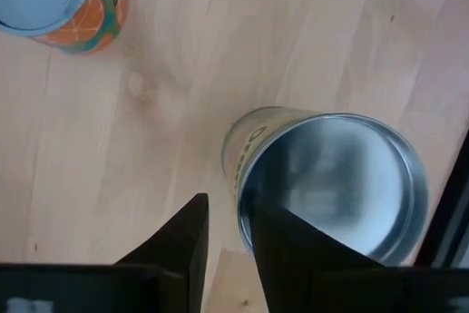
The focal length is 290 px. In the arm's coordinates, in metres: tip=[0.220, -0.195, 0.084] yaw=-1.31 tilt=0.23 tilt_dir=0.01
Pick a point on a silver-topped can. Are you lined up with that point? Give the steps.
Silver-topped can: at (329, 166)
Where the gripper would land: (208, 163)
Error right in the picture ≈ 0.037 m
Error up in the picture ≈ 0.014 m
Picture right, in the arm's axes = (cos(yaw), sin(yaw)) = (cos(-1.31), sin(-1.31)) = (0.258, -0.966)
Picture up, in the arm's axes = (-sin(yaw), cos(yaw)) = (0.966, 0.258)
Move = error right × picture right + error up × picture up = 0.037 × (0.258, -0.966) + 0.014 × (0.966, 0.258) = (0.023, -0.032) m
Target = tip + move = (0.220, -0.195) + (0.023, -0.032) = (0.243, -0.227) m
Distance to move = √(0.023² + (-0.032)²) = 0.039 m
Lined up (within 0.02 m)? 0.039 ≥ 0.02, so no
